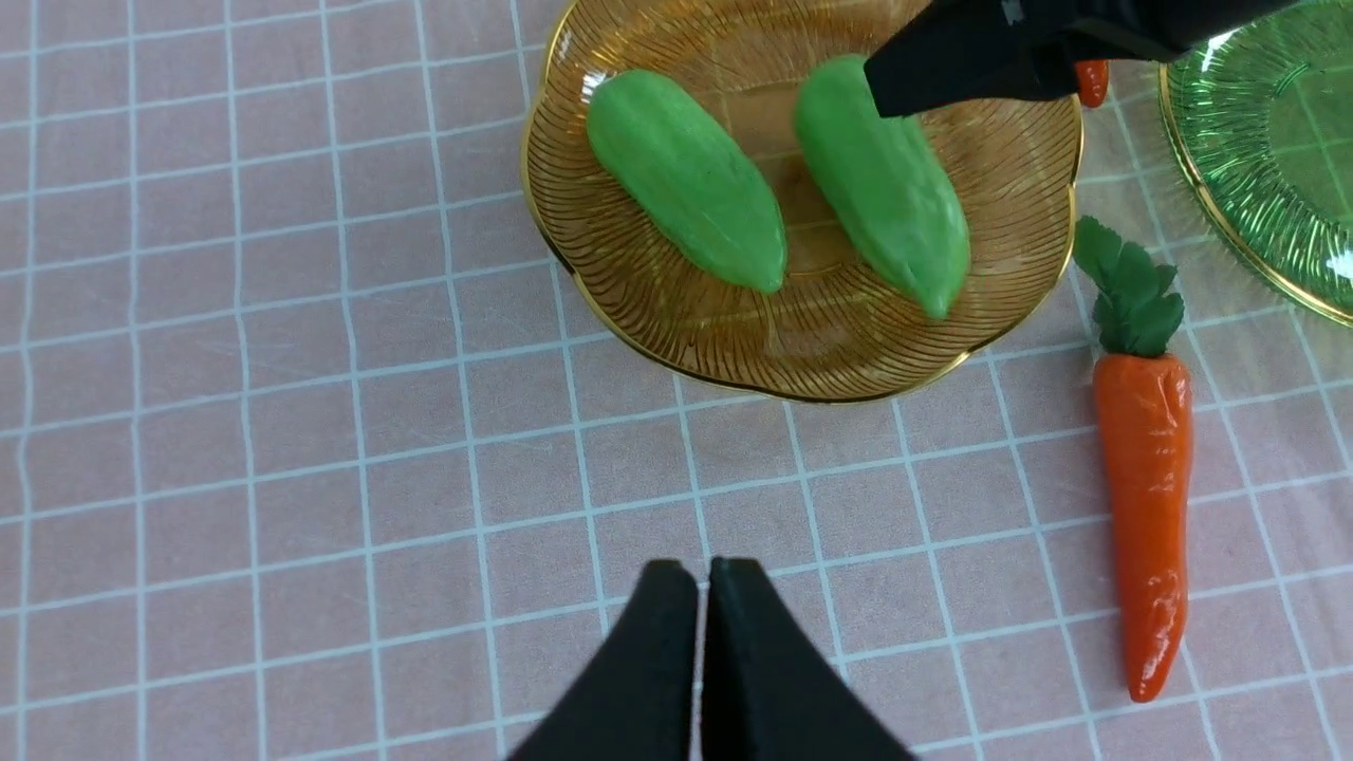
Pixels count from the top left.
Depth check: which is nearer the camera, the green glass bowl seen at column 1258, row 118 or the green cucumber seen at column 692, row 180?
The green cucumber
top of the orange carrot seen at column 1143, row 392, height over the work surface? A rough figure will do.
~4 cm
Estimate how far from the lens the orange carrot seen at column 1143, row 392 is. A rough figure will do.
~40 cm
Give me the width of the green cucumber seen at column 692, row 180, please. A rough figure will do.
~5 cm
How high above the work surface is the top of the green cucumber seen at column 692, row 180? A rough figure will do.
~5 cm
